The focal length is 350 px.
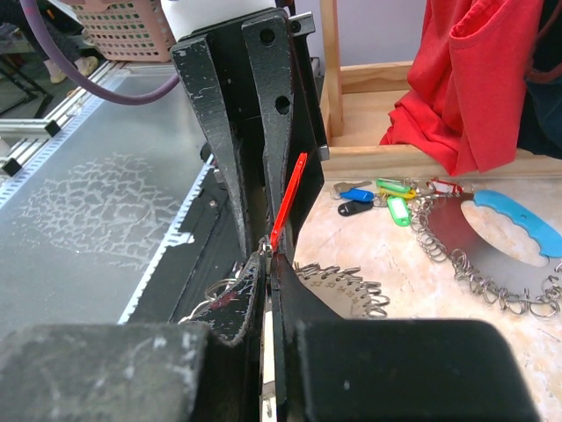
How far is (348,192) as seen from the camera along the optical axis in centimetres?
47.9

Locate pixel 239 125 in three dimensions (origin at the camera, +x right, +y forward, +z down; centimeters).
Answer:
(-2.3, 18.9, -4.7)

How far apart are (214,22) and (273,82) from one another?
46 mm

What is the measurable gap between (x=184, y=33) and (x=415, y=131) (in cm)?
36.9

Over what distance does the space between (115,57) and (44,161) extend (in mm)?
383

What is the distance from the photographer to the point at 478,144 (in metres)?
0.379

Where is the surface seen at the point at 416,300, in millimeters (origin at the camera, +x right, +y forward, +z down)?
(146, 368, 96)

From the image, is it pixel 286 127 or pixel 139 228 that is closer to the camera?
pixel 286 127

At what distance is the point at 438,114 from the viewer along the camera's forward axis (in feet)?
1.541

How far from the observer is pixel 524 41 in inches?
11.62

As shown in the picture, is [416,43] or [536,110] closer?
[536,110]

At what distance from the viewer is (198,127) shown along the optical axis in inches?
25.60

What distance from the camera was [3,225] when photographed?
55.6cm

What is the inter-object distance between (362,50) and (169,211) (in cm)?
53.2

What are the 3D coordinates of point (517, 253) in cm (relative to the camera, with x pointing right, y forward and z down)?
(26.5, 38.2, 4.8)

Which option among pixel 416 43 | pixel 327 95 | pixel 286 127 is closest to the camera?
pixel 286 127

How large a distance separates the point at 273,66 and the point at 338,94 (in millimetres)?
362

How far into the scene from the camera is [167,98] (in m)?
0.744

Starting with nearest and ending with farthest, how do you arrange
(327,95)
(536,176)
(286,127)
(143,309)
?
1. (286,127)
2. (143,309)
3. (536,176)
4. (327,95)

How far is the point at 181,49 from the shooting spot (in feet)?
0.557

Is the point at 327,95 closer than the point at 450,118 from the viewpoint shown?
No

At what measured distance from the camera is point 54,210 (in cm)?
55.8

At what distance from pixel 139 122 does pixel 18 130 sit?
0.269 meters
